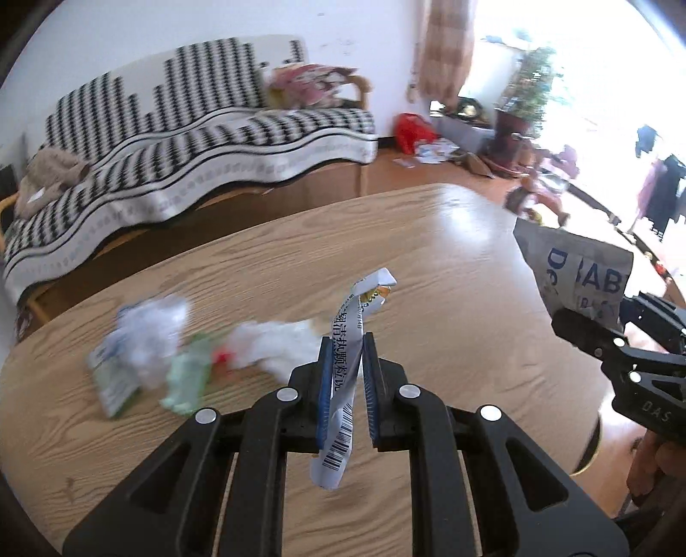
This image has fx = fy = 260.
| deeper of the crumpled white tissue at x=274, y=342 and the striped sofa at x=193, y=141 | striped sofa |
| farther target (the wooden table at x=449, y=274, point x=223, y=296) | wooden table at x=449, y=274 |
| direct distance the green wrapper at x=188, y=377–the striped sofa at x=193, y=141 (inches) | 31.8 |
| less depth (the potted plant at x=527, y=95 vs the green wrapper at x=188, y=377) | green wrapper |
